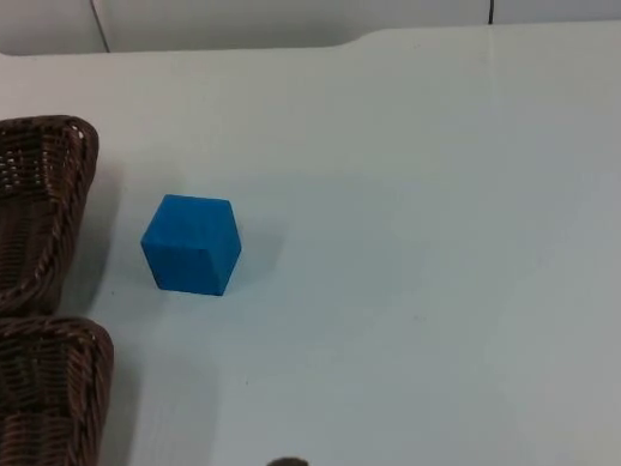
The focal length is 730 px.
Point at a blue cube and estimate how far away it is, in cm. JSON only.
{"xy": [191, 240], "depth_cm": 49.0}
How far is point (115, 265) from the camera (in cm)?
54.7
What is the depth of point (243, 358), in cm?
48.3
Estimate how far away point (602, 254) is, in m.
0.52
